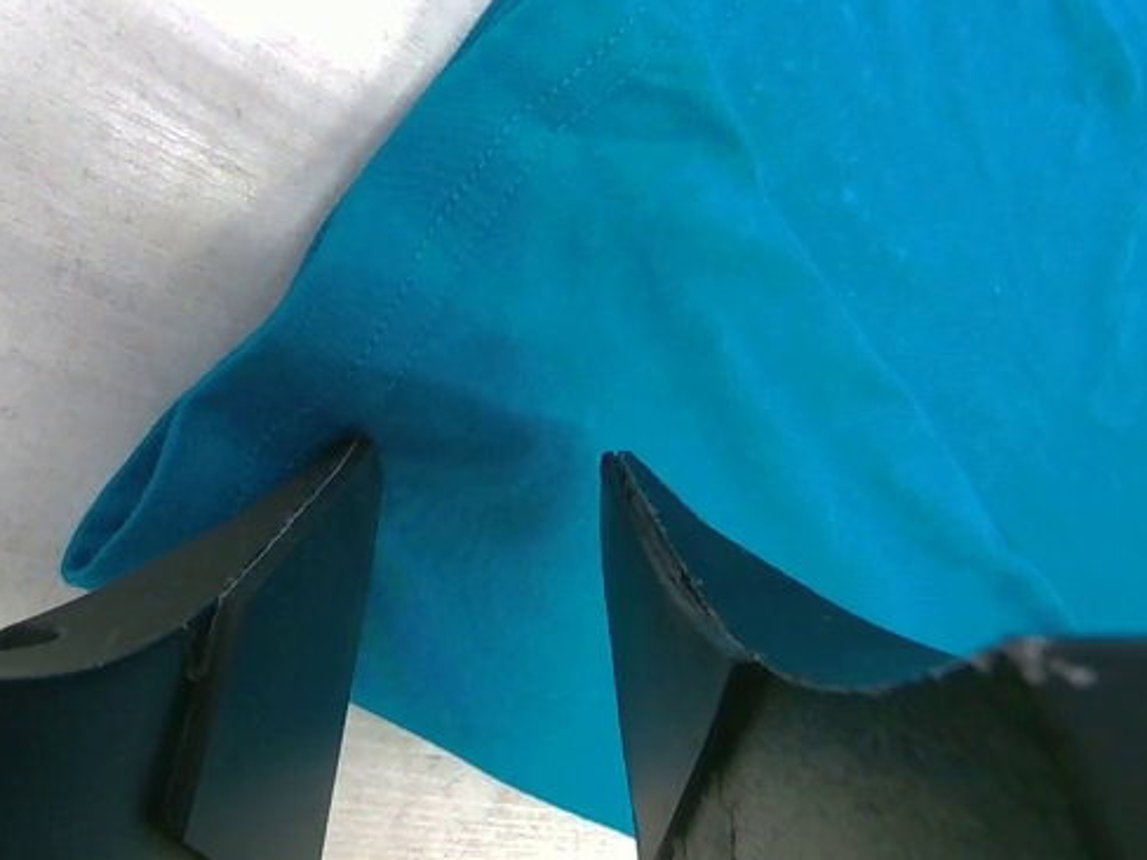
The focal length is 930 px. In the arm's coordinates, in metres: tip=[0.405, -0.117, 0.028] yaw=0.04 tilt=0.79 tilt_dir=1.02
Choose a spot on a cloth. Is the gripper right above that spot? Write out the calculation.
Cloth: at (835, 189)
Going straight down, the gripper lands at: (448, 443)
Error right in the image ≈ 0.086 m
Error up in the image ≈ 0.042 m
Image right, in the arm's axes = (cos(yaw), sin(yaw)) = (cos(0.04), sin(0.04)) = (0.999, 0.040)
Image up, in the arm's axes = (-sin(yaw), cos(yaw)) = (-0.040, 0.999)
Move = error right * image right + error up * image up = 0.086 * (0.999, 0.040) + 0.042 * (-0.040, 0.999) = (0.084, 0.045) m
Target = tip + move = (0.405, -0.117) + (0.084, 0.045) = (0.489, -0.072) m
Length of the move = sqrt(0.084^2 + 0.045^2) = 0.095 m
Lined up (within 0.02 m)? 0.095 >= 0.02, so no
